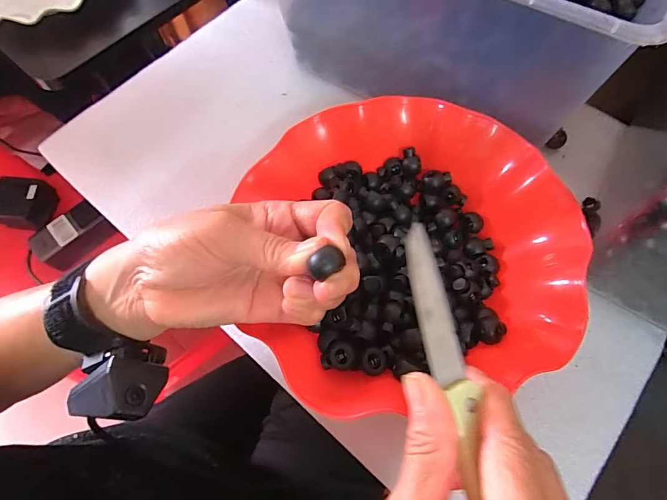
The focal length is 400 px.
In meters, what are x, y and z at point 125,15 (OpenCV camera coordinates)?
(-0.244, -0.276, 0.467)

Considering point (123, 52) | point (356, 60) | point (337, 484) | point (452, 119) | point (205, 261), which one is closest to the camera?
point (205, 261)

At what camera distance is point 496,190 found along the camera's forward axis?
0.304 metres

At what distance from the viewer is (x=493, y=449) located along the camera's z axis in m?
0.155

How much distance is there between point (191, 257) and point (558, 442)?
25.7 centimetres

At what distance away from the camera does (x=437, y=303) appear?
7.14 inches

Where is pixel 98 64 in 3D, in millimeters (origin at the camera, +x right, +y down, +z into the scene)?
(-271, -214, 457)

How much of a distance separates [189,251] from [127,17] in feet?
1.374

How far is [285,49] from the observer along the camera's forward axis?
41.8 centimetres

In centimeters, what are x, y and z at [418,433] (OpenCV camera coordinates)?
(3.5, 7.5, 16.3)

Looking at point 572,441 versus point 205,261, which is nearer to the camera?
point 205,261

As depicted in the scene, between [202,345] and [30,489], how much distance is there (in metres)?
0.731

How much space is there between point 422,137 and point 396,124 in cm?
2.3

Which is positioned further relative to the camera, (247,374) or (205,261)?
(247,374)

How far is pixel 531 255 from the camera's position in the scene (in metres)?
0.272

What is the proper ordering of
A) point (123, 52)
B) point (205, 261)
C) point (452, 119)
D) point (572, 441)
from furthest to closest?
1. point (123, 52)
2. point (452, 119)
3. point (572, 441)
4. point (205, 261)

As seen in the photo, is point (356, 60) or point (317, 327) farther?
point (356, 60)

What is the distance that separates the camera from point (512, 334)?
26.6cm

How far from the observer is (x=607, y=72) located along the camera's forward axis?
0.246 meters

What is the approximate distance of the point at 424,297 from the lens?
17.8 cm

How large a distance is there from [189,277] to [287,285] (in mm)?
52

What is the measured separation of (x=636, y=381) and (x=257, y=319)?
0.854 feet

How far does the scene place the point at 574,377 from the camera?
10.84 inches
